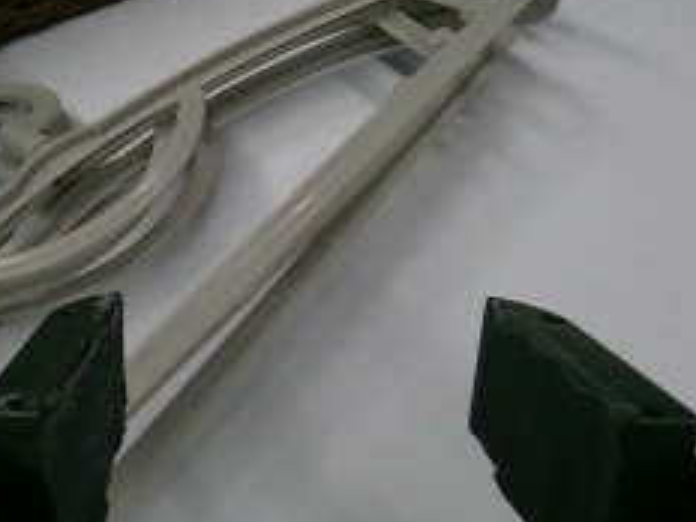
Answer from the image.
Input: Tell me the distance between the camera and the point at 202,178.
1. 5.8 cm
2. 12.0 cm
3. 24.7 cm
4. 50.7 cm
Output: 3
Input: Which of the point at 208,94 and the point at 172,67 is the camera farther from?
1. the point at 172,67
2. the point at 208,94
Output: 1
Input: I want to know how far the point at 181,268 is from the camera.
1. 34.5 cm
2. 74.3 cm
3. 50.6 cm
4. 23.5 cm
Output: 4
Input: What distance is the point at 589,385 from the camera at?
1. 8.1 cm
2. 39.9 cm
3. 13.7 cm
4. 23.4 cm
Output: 1
